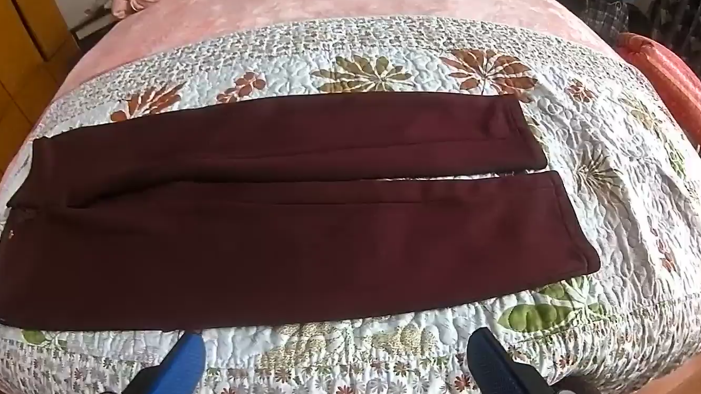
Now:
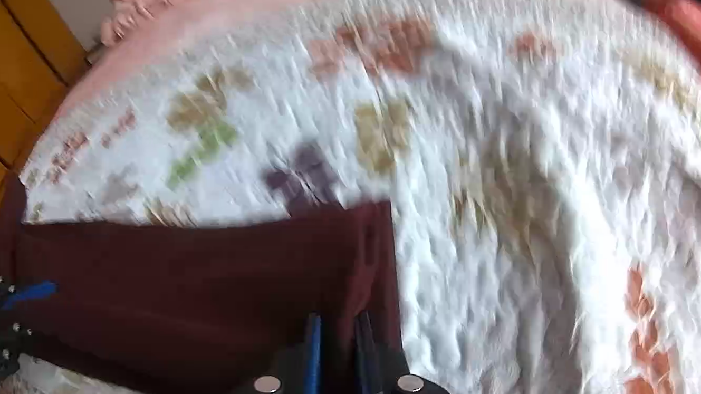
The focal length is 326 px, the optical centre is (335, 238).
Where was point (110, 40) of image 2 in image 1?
[122, 12]
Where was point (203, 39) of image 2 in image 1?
[296, 23]
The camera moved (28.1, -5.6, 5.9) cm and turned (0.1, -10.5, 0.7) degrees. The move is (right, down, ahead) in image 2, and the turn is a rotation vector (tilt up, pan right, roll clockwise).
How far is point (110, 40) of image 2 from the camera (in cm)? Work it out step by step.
Match in image 1: (122, 12)
Lens distortion: too large to triangulate
Depth by eye ≈ 100.9 cm
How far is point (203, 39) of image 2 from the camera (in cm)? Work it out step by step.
Match in image 1: (296, 23)
Lens distortion: too large to triangulate
Depth by eye ≈ 52.0 cm
